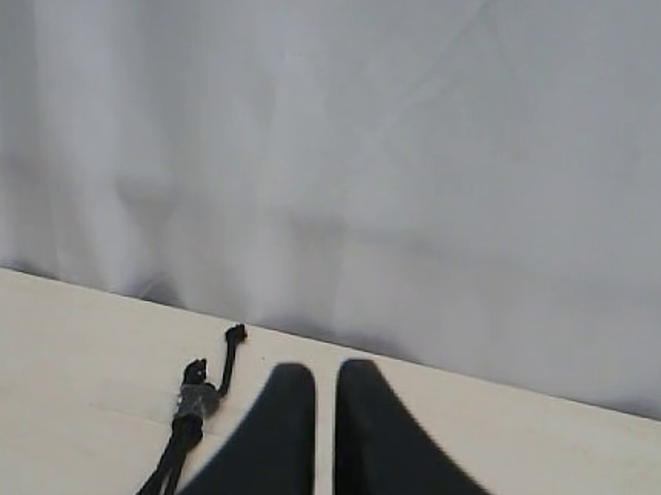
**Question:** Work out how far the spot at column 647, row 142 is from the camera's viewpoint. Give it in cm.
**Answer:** 52.1 cm

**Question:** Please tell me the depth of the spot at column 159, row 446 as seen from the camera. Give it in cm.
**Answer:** 55.8 cm

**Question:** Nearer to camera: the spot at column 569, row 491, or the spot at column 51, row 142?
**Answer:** the spot at column 569, row 491

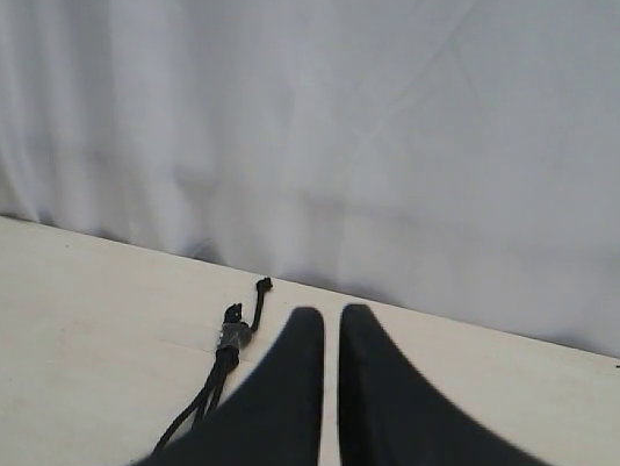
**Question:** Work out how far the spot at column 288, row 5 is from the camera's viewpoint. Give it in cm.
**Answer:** 51.8 cm

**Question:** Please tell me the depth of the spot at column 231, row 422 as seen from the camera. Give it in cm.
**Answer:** 7.2 cm

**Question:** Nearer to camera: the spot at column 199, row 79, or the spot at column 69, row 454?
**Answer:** the spot at column 69, row 454

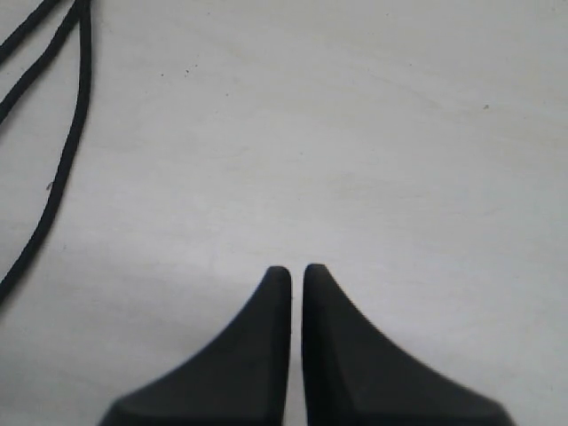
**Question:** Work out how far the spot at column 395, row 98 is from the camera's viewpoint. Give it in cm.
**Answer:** 29.3 cm

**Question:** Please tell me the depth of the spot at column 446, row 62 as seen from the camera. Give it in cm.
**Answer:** 30.3 cm

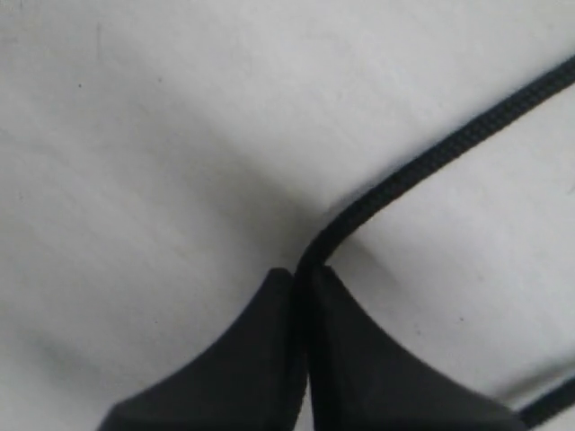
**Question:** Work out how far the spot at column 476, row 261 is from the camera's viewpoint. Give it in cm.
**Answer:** 13.3 cm

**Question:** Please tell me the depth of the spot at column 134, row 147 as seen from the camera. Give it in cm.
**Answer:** 12.9 cm

